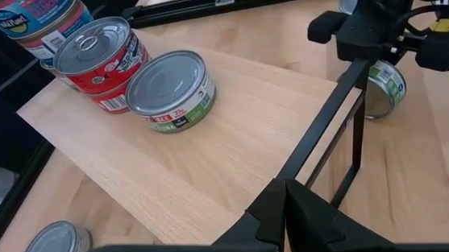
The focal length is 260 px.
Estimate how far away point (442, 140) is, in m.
0.346
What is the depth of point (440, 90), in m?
0.387
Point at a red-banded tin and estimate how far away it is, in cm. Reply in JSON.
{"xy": [102, 55], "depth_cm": 26.0}
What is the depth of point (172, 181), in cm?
23.5
